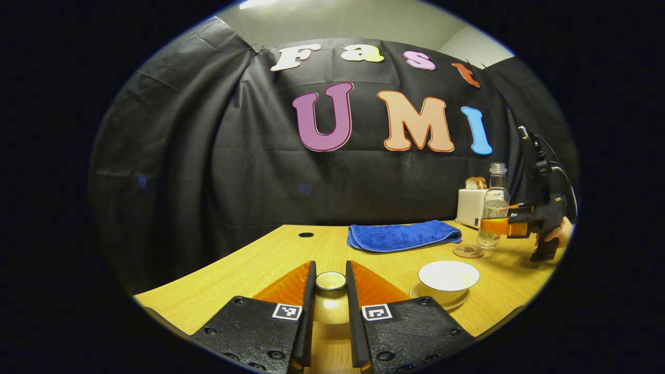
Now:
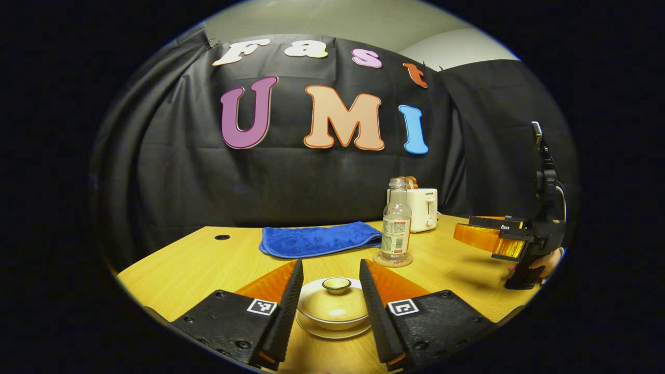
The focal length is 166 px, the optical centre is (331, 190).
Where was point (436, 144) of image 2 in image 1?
[498, 144]
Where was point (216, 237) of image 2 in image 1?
[299, 234]
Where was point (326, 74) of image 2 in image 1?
[389, 78]
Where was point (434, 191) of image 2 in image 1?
[502, 190]
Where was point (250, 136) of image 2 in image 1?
[332, 139]
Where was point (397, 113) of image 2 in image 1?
[460, 115]
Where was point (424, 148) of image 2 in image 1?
[488, 149]
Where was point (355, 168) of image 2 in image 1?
[429, 169]
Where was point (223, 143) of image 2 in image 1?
[302, 146]
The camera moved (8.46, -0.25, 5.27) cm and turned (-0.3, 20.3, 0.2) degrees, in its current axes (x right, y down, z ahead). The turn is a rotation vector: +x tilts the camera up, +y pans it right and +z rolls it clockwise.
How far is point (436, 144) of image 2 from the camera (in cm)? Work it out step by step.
Same point in image 1: (498, 144)
Lens distortion: too large to triangulate
Depth by eye ≈ 69.3 cm
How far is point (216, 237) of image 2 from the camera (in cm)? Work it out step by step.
Same point in image 1: (299, 234)
Lens distortion: too large to triangulate
Depth by eye ≈ 45.2 cm
